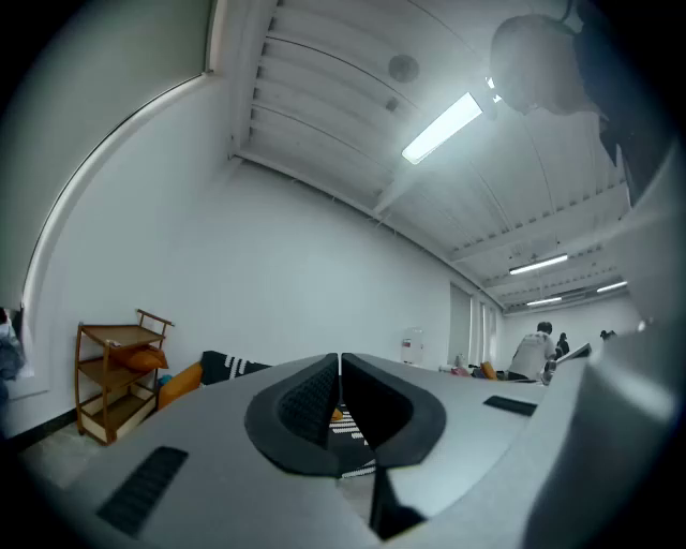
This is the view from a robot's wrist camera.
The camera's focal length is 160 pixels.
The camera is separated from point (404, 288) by 2.13 m.
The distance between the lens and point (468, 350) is 2.82 m.
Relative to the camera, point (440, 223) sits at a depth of 2.08 m.
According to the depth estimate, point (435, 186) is 1.57 m from the camera.
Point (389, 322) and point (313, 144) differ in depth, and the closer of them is point (313, 144).
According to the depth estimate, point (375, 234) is 2.14 m from the camera.
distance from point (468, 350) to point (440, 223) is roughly 2.87 m
